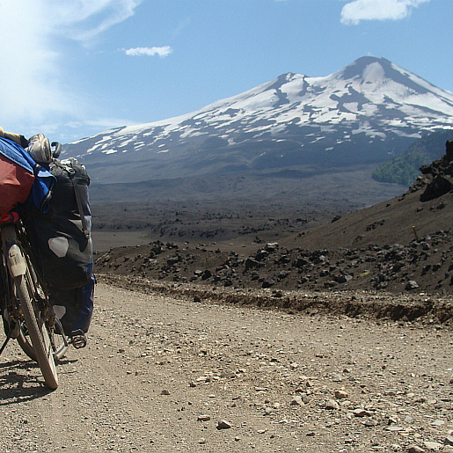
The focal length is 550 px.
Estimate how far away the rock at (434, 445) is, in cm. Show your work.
Edges: (423, 444), (443, 446)
True size ~ 10.9 cm
Apparent size = sqrt((443 - 423)**2 + (446 - 444)**2) = 20 px
Depth = focal length * true size / apparent size = 550 * 10.9 / 20 = 299.8 cm
